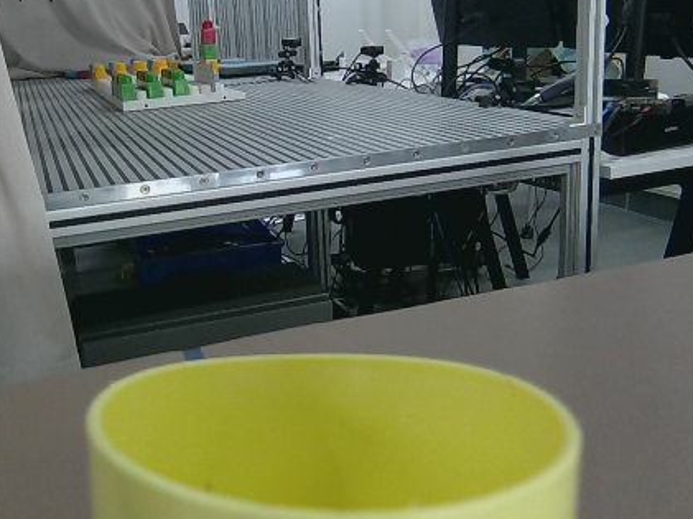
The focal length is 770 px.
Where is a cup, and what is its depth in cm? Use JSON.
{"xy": [310, 467], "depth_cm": 14.8}
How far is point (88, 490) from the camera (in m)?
0.307
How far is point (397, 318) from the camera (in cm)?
45.0
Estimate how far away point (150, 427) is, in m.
0.135
